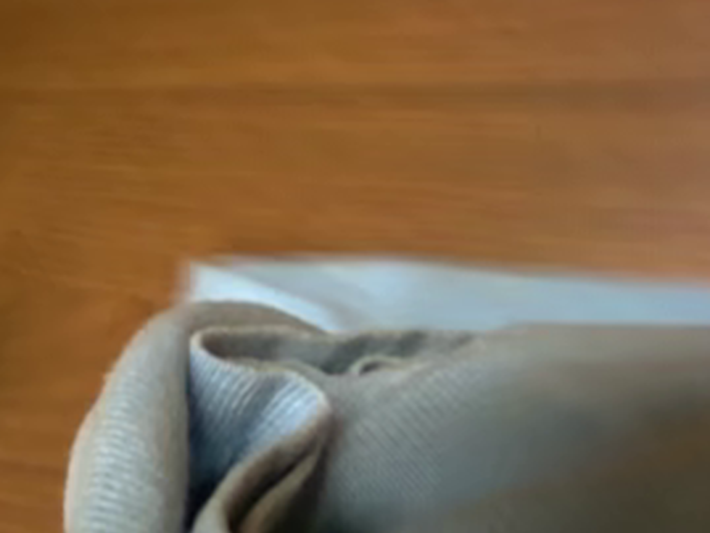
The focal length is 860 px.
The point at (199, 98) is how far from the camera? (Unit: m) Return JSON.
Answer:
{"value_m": 0.340}
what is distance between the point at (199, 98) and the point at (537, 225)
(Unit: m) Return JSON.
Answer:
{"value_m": 0.142}
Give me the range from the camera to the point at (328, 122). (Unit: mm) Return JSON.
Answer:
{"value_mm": 315}
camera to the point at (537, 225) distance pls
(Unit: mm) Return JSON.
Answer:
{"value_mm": 276}
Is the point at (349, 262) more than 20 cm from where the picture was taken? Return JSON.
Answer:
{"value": true}
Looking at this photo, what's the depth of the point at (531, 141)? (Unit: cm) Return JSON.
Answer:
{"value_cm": 28.6}
